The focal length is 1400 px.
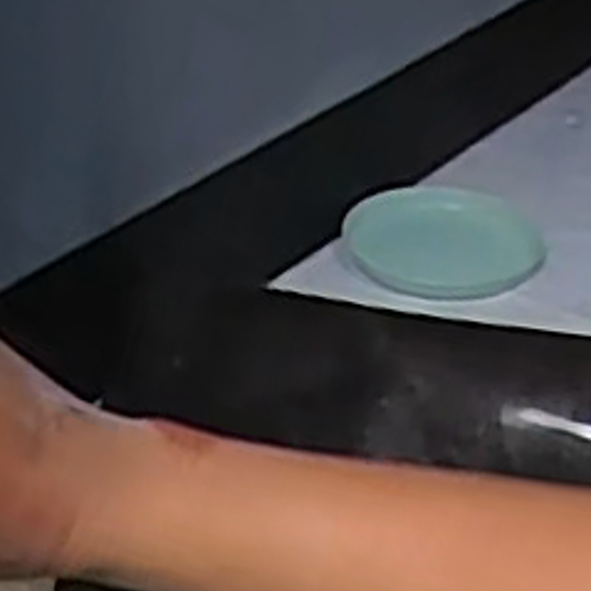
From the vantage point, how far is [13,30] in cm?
150.5

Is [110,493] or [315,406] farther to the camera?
[315,406]

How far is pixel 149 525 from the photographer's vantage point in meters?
0.432

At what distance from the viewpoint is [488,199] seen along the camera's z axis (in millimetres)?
1425

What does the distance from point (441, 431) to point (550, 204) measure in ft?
1.619

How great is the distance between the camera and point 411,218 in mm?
1327

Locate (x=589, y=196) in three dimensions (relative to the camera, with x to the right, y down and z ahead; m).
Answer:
(0.303, -0.102, 1.440)

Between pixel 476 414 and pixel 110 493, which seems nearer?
pixel 110 493

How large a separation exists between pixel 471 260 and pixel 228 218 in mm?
239

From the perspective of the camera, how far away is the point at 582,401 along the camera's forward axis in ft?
3.050

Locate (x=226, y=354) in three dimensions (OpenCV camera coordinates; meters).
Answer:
(-0.052, 0.045, 1.063)

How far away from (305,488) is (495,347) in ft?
1.820

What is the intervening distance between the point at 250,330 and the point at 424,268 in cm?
25.8

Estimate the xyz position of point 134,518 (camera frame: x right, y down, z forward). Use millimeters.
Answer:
(-49, 69, 432)

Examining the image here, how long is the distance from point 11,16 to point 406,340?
0.643 metres

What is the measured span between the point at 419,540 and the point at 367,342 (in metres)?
0.608

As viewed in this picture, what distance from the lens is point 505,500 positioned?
435 mm

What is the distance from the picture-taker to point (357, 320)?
3.377 feet

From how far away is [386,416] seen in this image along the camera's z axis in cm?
101.2

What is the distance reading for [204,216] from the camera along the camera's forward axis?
45.48 inches
